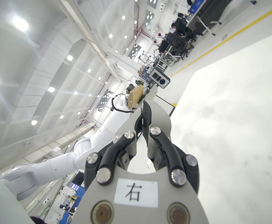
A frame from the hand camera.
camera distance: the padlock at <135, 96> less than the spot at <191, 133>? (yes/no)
Yes
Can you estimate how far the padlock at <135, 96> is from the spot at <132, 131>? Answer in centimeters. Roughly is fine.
Looks like 11 centimeters.
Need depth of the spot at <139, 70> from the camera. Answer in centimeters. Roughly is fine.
I'd say 498 centimeters.
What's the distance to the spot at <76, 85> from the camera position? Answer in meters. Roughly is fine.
4.49 meters, roughly.
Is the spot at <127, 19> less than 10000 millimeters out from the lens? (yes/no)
Yes
